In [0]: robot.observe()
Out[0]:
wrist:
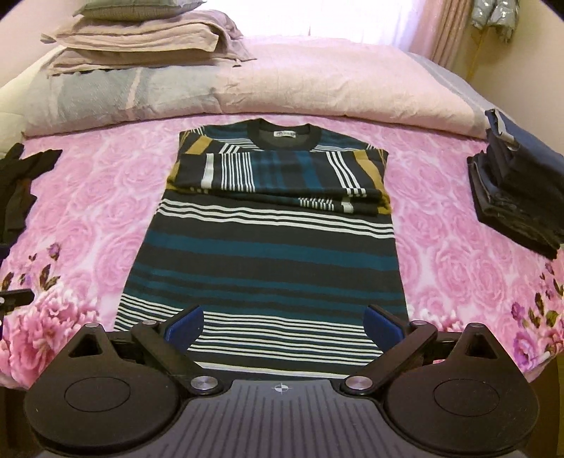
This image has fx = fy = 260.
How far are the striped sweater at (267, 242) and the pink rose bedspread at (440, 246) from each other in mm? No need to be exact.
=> roughly 341 mm
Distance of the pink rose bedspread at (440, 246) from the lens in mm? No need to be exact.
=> roughly 458 mm
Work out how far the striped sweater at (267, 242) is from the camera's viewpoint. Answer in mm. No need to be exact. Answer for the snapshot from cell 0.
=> roughly 452 mm
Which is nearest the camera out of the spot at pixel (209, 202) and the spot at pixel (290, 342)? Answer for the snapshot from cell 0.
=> the spot at pixel (290, 342)
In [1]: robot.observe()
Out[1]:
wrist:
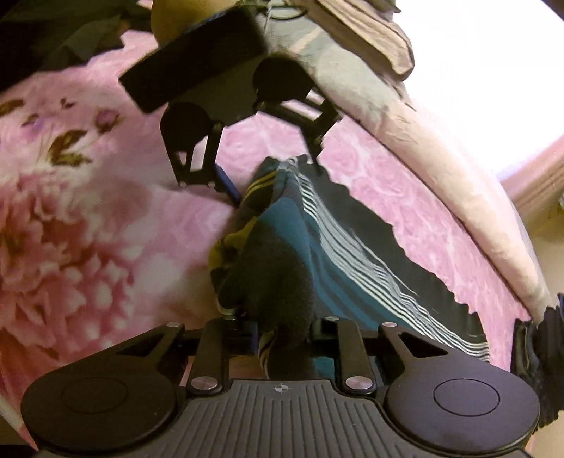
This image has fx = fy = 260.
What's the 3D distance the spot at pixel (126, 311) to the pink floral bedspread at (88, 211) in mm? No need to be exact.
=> roughly 80 mm
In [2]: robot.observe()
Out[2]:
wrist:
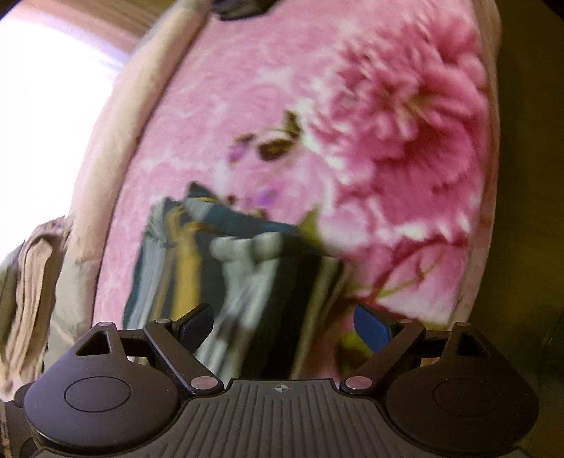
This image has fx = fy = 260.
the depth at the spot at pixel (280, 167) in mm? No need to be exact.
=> roughly 259 mm
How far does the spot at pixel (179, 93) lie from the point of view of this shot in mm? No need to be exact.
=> roughly 497 mm
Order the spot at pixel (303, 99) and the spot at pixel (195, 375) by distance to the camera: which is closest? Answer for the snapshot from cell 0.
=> the spot at pixel (195, 375)
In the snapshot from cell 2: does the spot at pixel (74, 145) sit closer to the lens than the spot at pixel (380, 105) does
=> no
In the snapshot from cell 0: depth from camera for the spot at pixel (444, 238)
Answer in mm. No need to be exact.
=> roughly 468 mm
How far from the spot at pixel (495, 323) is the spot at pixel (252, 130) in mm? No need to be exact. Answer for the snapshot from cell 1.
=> roughly 592 mm
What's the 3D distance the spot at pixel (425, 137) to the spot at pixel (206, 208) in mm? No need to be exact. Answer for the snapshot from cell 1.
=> roughly 523 mm
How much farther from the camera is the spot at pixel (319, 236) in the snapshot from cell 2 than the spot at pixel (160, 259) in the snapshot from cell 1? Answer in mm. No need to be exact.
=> 50 mm
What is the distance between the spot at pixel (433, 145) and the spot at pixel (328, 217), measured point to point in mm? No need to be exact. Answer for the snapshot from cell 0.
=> roughly 461 mm
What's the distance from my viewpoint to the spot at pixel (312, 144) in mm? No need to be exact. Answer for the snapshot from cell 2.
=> roughly 241 mm
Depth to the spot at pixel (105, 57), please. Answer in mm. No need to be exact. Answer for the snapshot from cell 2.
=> roughly 1156 mm
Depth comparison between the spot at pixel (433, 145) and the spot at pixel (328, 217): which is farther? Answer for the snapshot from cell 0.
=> the spot at pixel (433, 145)
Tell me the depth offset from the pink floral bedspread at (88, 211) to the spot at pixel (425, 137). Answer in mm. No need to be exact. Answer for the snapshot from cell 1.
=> roughly 336 mm
